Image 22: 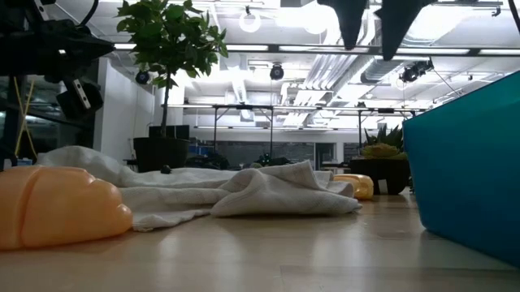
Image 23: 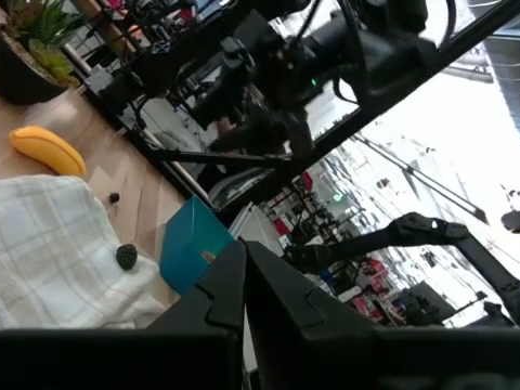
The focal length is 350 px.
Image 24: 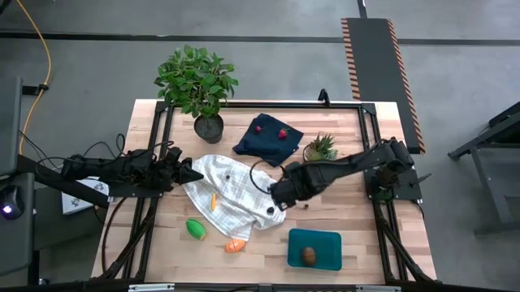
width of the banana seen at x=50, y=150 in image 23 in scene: 0.035 meters
